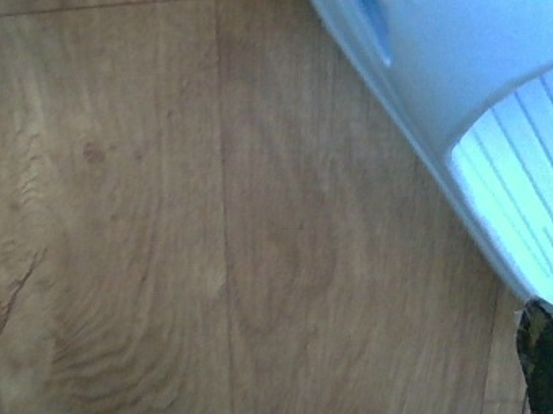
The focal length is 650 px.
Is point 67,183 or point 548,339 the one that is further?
point 67,183

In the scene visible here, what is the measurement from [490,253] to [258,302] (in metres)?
0.090

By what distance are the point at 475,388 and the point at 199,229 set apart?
136mm

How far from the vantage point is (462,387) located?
28.9 cm

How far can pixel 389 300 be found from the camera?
0.271 meters

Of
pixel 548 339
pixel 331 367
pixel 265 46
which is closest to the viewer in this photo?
pixel 548 339

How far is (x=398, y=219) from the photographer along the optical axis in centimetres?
25.6

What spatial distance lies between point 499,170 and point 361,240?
5.6 centimetres

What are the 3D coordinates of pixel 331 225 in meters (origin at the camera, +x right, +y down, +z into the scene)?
(0.021, 0.007, 0.257)

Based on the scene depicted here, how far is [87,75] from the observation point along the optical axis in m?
0.229

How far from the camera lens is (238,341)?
0.910 feet

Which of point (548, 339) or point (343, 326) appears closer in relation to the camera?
point (548, 339)

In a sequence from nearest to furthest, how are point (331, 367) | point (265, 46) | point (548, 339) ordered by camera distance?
point (548, 339) < point (265, 46) < point (331, 367)

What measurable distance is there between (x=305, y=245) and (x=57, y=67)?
11.6 centimetres

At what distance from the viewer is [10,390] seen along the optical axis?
0.287 metres

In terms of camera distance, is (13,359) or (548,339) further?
(13,359)

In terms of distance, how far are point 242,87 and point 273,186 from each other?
40 mm

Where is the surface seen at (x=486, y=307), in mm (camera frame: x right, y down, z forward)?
(83, 40, 274)

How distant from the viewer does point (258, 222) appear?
0.255 m

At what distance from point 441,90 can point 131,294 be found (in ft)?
0.494

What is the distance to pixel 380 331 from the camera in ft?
0.909

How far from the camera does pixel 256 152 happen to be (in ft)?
0.798

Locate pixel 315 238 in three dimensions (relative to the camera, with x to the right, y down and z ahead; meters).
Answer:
(0.015, 0.012, 0.259)
